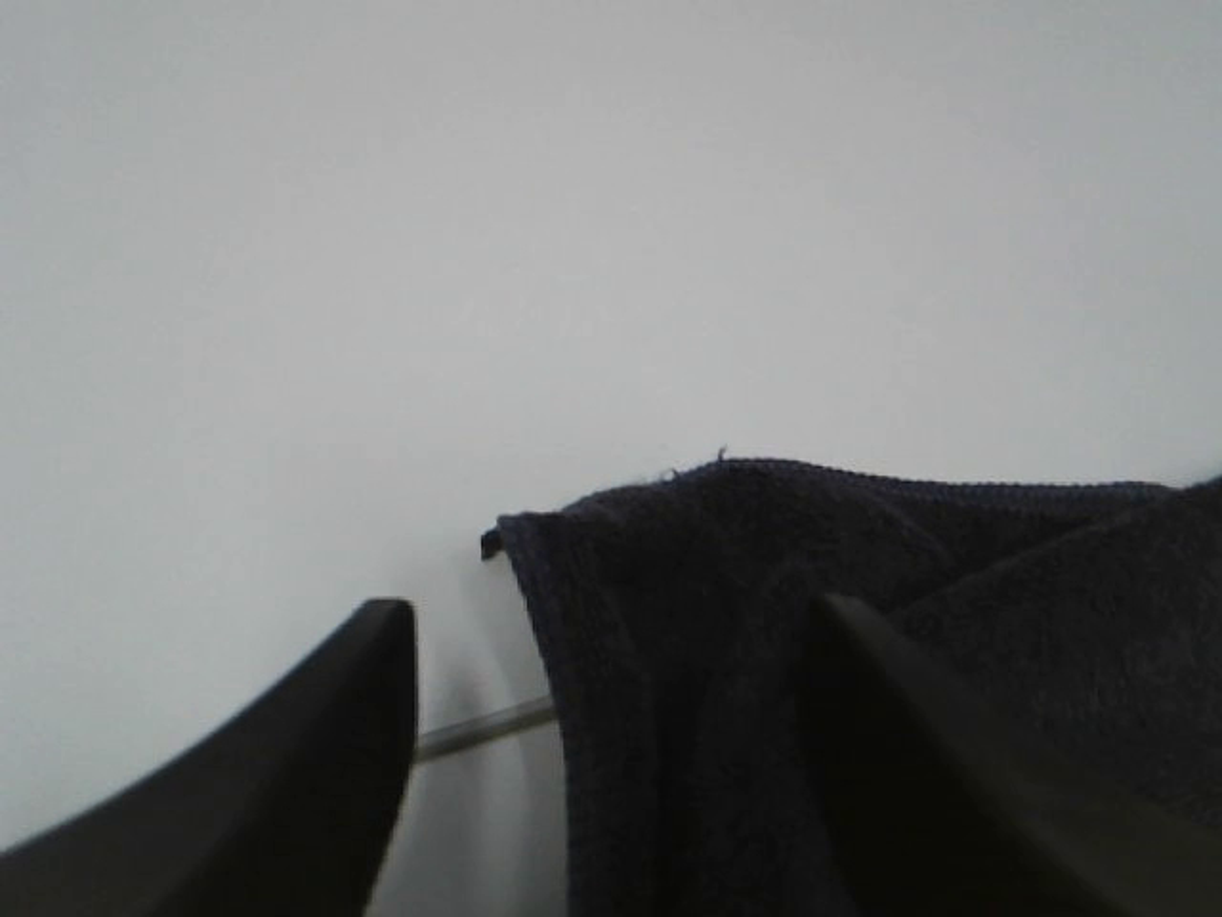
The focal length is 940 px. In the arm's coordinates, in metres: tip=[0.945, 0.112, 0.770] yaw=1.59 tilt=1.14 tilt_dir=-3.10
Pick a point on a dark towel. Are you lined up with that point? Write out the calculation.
Dark towel: at (1072, 600)
Where the gripper would land if lowered vertically: (609, 803)
Gap right in the picture ~ 0.088 m
Gap up in the picture ~ 0.039 m
Picture right, in the arm's axes = (cos(yaw), sin(yaw)) = (cos(1.59), sin(1.59)) = (-0.019, 1.000)
Picture up, in the arm's axes = (-sin(yaw), cos(yaw)) = (-1.000, -0.019)
Move = gap right * picture right + gap up * picture up = 0.088 * (-0.019, 1.000) + 0.039 * (-1.000, -0.019) = (-0.041, 0.087) m
Target = tip + move = (0.945, 0.112) + (-0.041, 0.087) = (0.904, 0.199) m
Length of the move = sqrt((-0.041)**2 + 0.087**2) = 0.096 m
Lined up (within 0.02 m)? 0.096 >= 0.02, so no
